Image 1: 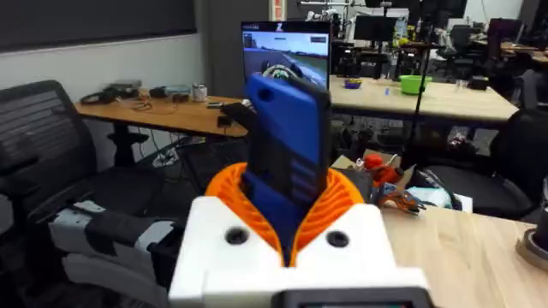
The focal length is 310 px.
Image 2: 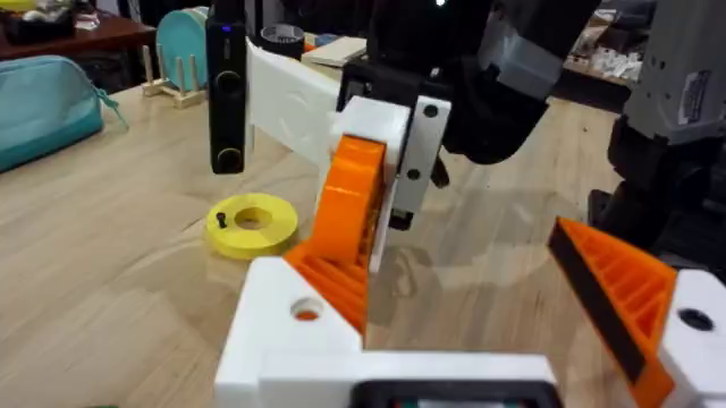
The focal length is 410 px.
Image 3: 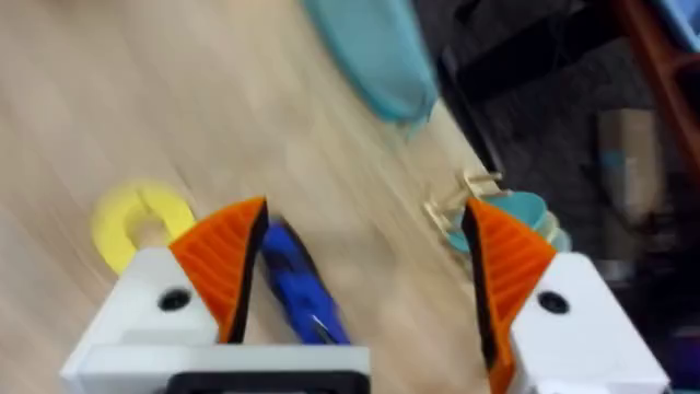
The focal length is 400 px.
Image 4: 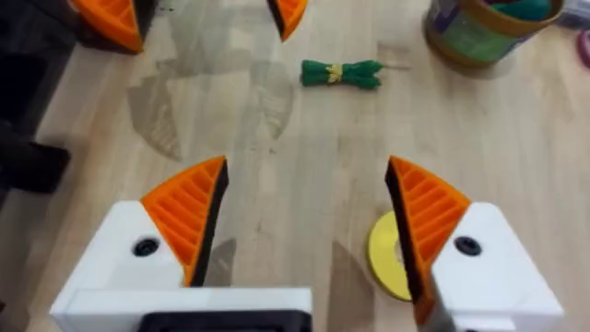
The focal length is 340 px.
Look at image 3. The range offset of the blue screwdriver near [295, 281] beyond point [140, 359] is 0.32 m.
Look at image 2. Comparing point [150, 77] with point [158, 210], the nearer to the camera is point [158, 210].
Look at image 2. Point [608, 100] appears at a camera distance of 1.53 m.
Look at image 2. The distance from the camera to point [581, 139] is 0.71 m.
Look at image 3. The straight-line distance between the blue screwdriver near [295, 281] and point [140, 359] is 0.32 m.
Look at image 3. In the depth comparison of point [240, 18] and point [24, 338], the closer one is point [24, 338].
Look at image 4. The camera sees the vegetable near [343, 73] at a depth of 0.41 m.
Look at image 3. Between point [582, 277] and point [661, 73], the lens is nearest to point [582, 277].
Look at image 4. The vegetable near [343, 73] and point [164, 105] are 0.21 m apart.
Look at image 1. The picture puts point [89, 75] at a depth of 2.11 m.
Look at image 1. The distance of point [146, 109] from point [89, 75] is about 0.62 m.
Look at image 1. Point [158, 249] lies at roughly 0.39 m from the camera.
